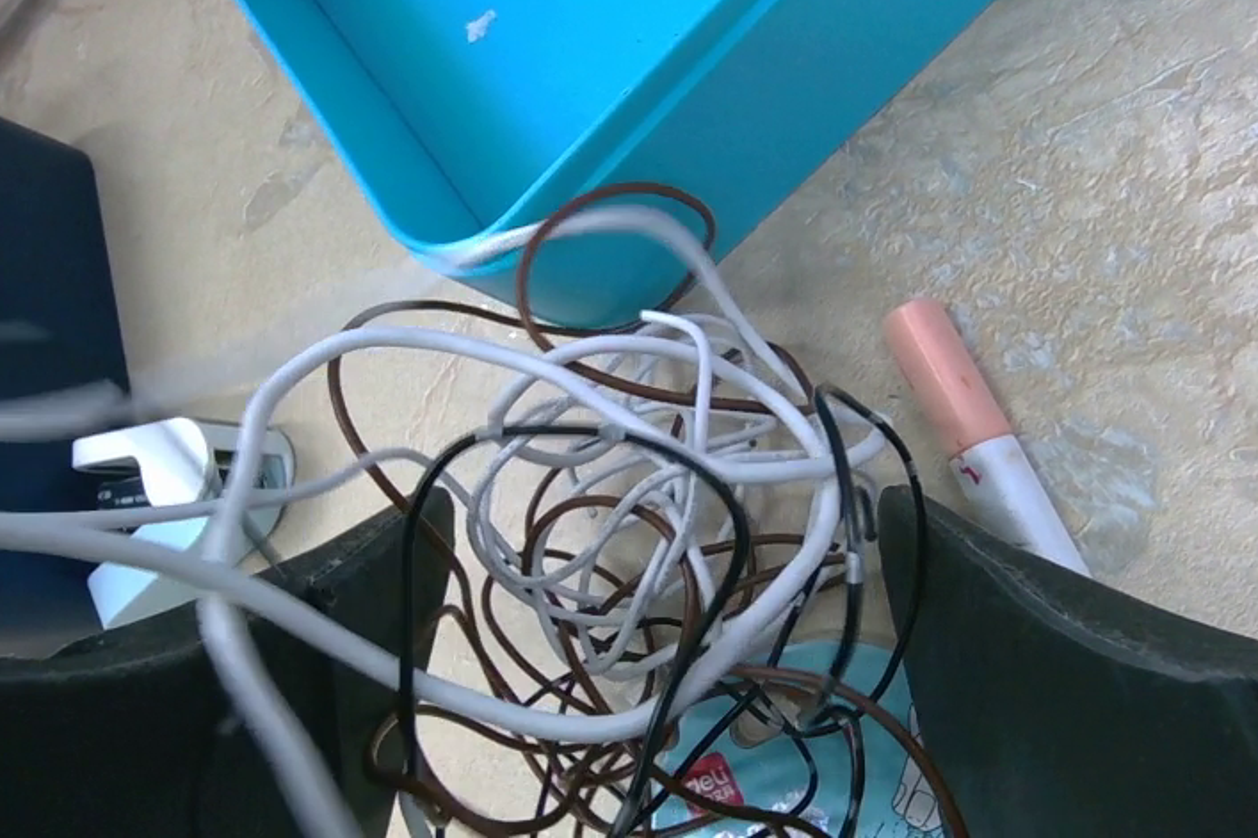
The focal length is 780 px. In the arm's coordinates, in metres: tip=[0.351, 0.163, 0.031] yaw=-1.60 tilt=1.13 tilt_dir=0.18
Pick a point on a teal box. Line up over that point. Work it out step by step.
Teal box: pixel (504, 95)
Where the gripper would land: (700, 509)
Offset right in the image ≈ -0.053 m
Offset up in the image ≈ 0.110 m
Image right, in the arm's axes = (cos(yaw), sin(yaw)) = (cos(-1.60), sin(-1.60)) = (-0.029, -1.000)
Image up, in the arm's axes = (-sin(yaw), cos(yaw)) = (1.000, -0.029)
Move = offset right × image right + offset up × image up = -0.053 × (-0.029, -1.000) + 0.110 × (1.000, -0.029) = (0.112, 0.050) m
Goal = tip + move = (0.351, 0.163) + (0.112, 0.050) = (0.463, 0.213) m
Distance to move = √(0.112² + 0.050²) = 0.123 m
Lined up already (within 0.02 m)? 0.123 ≥ 0.02, so no
